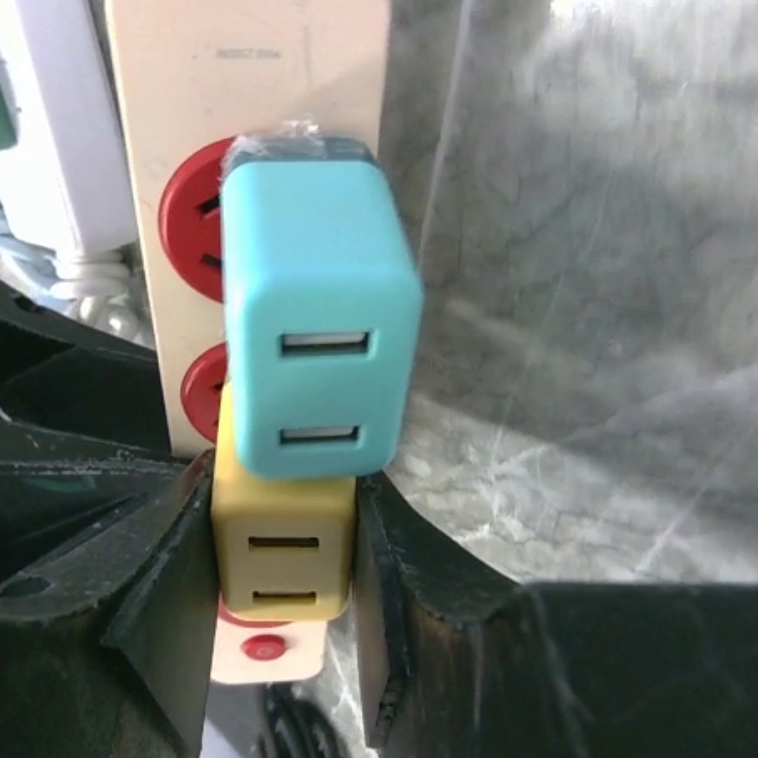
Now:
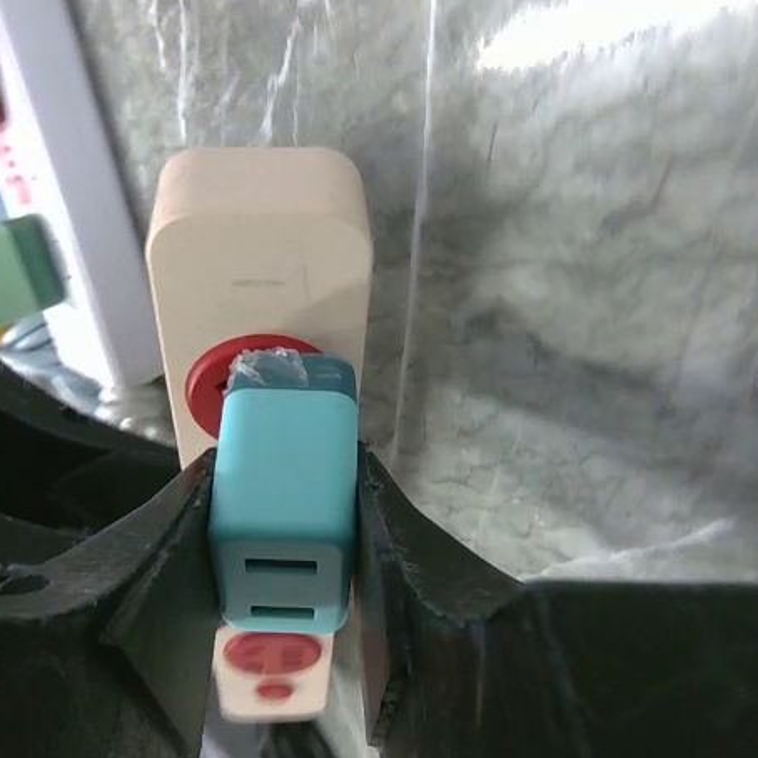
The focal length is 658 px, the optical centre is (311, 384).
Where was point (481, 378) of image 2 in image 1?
[551, 152]
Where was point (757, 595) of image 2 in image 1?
on the gripper
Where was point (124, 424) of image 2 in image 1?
[86, 309]
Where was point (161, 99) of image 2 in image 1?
out of view
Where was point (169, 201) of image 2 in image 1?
out of view
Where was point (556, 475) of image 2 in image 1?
[647, 275]
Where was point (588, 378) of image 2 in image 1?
[720, 112]
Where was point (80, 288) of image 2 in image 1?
[34, 122]
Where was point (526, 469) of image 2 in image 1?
[603, 277]
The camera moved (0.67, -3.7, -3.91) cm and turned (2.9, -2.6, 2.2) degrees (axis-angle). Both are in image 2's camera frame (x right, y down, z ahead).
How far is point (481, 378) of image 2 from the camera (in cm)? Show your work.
Same point in image 1: (551, 152)
Lens distortion: small
With the camera's turn undone = (551, 152) rotated by (-2.9, 2.6, -2.2) degrees = (573, 176)
Disparity in y = 176 - 378 = -202 px
Pixels from centre = 176 - 384 = -208 px
Depth = (focal length * move down - pixels from centre * move ahead) / disparity = (658 * (-3.7) - (-208) * (-3.91)) / (-202) = (-2434.6 - 813.28) / (-202) = -3247.88 / (-202) = 16.1 cm
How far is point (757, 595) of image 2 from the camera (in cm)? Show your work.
Same point in image 1: it moves with the camera, so can't triangulate
Depth by eye: about 3.3 cm
